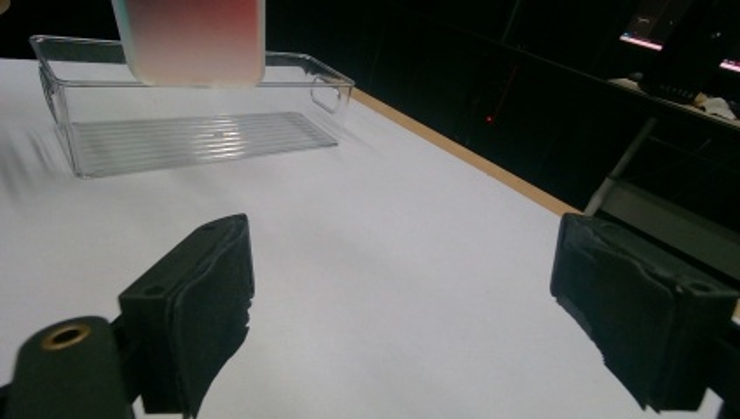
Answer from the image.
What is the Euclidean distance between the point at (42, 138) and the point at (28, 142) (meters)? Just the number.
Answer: 0.01
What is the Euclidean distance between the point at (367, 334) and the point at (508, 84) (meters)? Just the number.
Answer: 1.87
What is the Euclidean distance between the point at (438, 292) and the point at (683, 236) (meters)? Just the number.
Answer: 1.62
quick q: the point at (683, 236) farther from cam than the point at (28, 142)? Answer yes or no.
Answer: yes
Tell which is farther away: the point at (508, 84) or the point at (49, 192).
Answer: point at (508, 84)
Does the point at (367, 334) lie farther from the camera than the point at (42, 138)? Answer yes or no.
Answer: no
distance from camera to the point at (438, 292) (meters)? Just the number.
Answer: 0.27
